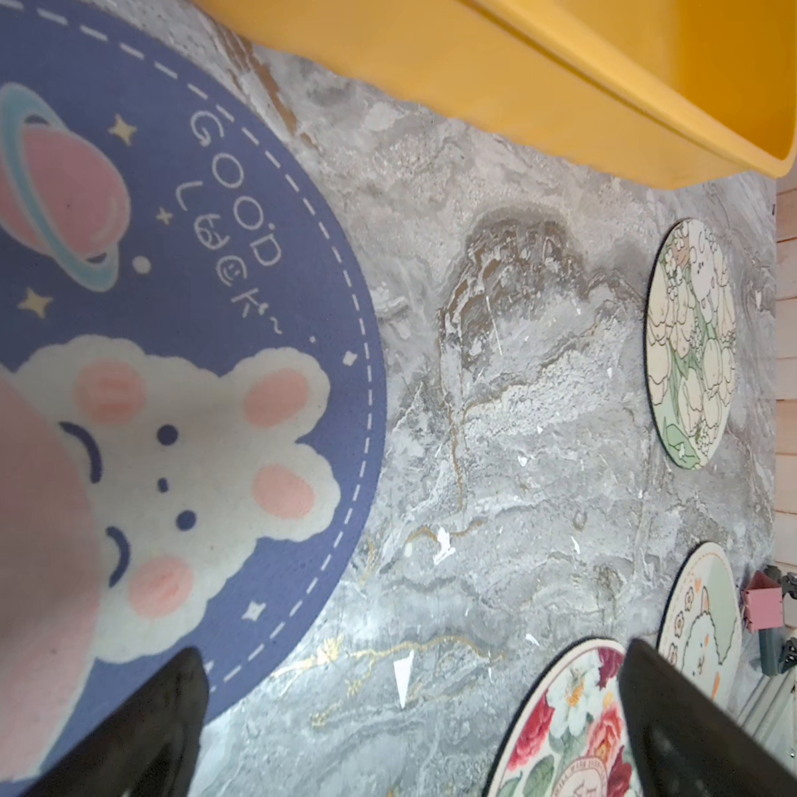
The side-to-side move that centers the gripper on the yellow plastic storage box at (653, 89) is 0.077 meters to the right.
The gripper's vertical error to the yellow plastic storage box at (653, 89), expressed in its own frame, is 0.109 meters up.
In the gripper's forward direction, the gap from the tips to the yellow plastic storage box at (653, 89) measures 0.110 meters.
